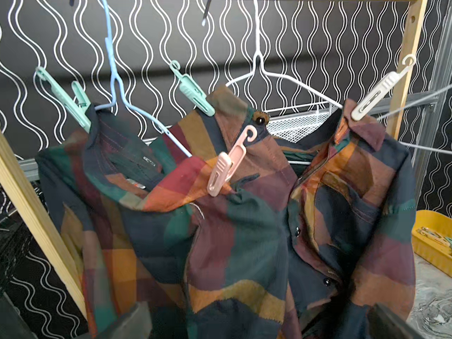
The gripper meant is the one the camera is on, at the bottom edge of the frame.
Is the pink clothespin at x=228, y=163 less than 0.077 meters from the gripper's fingertips? Reply YES or NO. -> NO
What three-part shift, in the hand's frame, reaches the mint clothespin at x=190, y=89 (m)? -> Estimate: 0.087 meters to the left, 0.055 meters up and 0.254 meters forward.
In the wrist cam view, is the cream clothespin at x=387, y=82 up or down from where the gripper points, and by how much (m)? -> Roughly 0.067 meters up.
The cream clothespin at x=387, y=82 — depth (m)? -> 0.251 meters, roughly.
